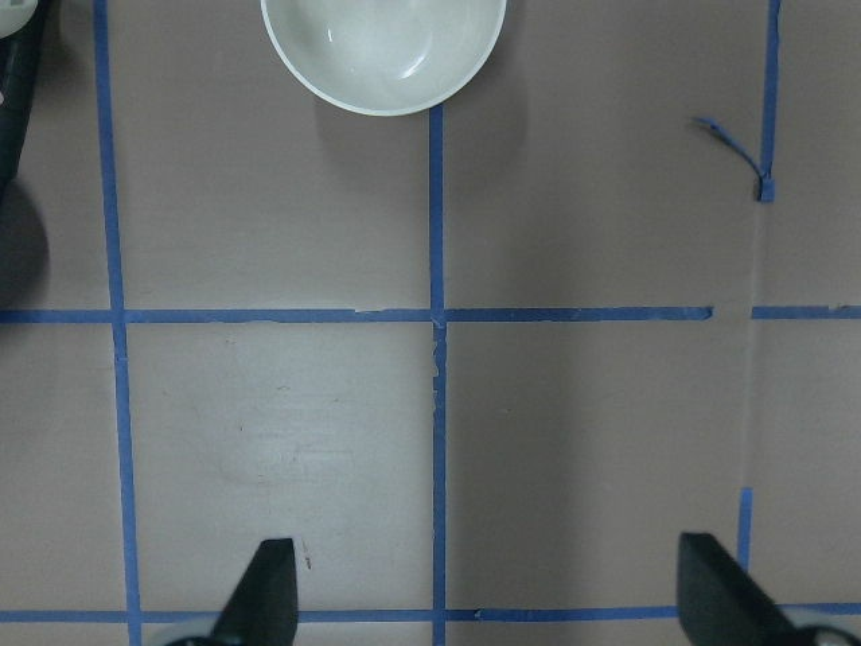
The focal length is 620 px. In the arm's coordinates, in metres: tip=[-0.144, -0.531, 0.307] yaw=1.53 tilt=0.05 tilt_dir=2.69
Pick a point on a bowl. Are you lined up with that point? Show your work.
Bowl: at (374, 57)
Where the gripper would land: (445, 375)
Gap right in the picture ≈ -0.046 m
Gap up in the picture ≈ 0.227 m
Picture right, in the arm's axes = (cos(yaw), sin(yaw)) = (cos(1.53), sin(1.53)) = (0.041, 0.999)
Picture up, in the arm's axes = (-sin(yaw), cos(yaw)) = (-0.999, 0.041)
Move = gap right · picture right + gap up · picture up = -0.046 · (0.041, 0.999) + 0.227 · (-0.999, 0.041) = (-0.229, -0.037) m
Goal = tip + move = (-0.144, -0.531) + (-0.229, -0.037) = (-0.373, -0.568) m
Distance to move = √((-0.229)² + (-0.037)²) = 0.232 m
Lined up (within 0.02 m)? 0.232 ≥ 0.02, so no
